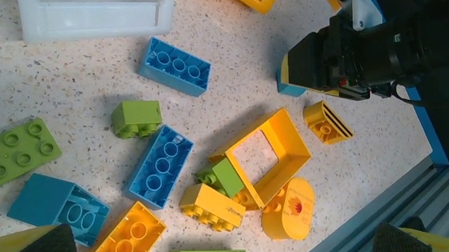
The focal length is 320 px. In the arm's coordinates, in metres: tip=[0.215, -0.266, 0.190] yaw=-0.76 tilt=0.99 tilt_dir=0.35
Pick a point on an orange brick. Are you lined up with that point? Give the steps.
Orange brick: pixel (121, 251)
Where the gripper would land if it went straight down: (95, 246)
Offset right in the image ≈ 0.018 m
Offset up in the image ≈ -0.003 m
Image right, in the arm's axes = (cos(yaw), sin(yaw)) = (cos(-0.76), sin(-0.76)) = (0.725, -0.689)
Image up, in the arm's axes = (-sin(yaw), cos(yaw)) = (0.689, 0.725)
Move = offset right · image right + offset up · image up = 0.018 · (0.725, -0.689) + (-0.003) · (0.689, 0.725) = (0.011, -0.015) m
New position = tip + move = (0.215, -0.266) + (0.011, -0.015) = (0.226, -0.281) m
Length of the move = √(0.011² + (-0.015)²) = 0.019 m
Lined up (within 0.02 m)? 0.019 < 0.02, so yes
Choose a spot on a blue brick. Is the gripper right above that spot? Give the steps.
Blue brick: pixel (159, 166)
Where the gripper would land if it went straight down: (95, 246)
Offset right in the image ≈ 0.043 m
Offset up in the image ≈ 0.064 m
Image right, in the arm's axes = (cos(yaw), sin(yaw)) = (cos(-0.76), sin(-0.76)) = (0.725, -0.689)
Image up, in the arm's axes = (-sin(yaw), cos(yaw)) = (0.689, 0.725)
Move = offset right · image right + offset up · image up = 0.043 · (0.725, -0.689) + 0.064 · (0.689, 0.725) = (0.075, 0.017) m
New position = tip + move = (0.215, -0.266) + (0.075, 0.017) = (0.290, -0.249) m
Length of the move = √(0.075² + 0.017²) = 0.077 m
Lined up (within 0.02 m)? 0.077 ≥ 0.02, so no
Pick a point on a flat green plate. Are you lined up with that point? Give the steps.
Flat green plate: pixel (5, 156)
Where the gripper would land if it went straight down: (95, 246)
Offset right in the image ≈ -0.066 m
Offset up in the image ≈ 0.055 m
Image right, in the arm's axes = (cos(yaw), sin(yaw)) = (cos(-0.76), sin(-0.76)) = (0.725, -0.689)
Image up, in the arm's axes = (-sin(yaw), cos(yaw)) = (0.689, 0.725)
Move = offset right · image right + offset up · image up = -0.066 · (0.725, -0.689) + 0.055 · (0.689, 0.725) = (-0.010, 0.085) m
New position = tip + move = (0.215, -0.266) + (-0.010, 0.085) = (0.205, -0.181) m
Length of the move = √((-0.010)² + 0.085²) = 0.086 m
Lined up (within 0.02 m)? 0.086 ≥ 0.02, so no
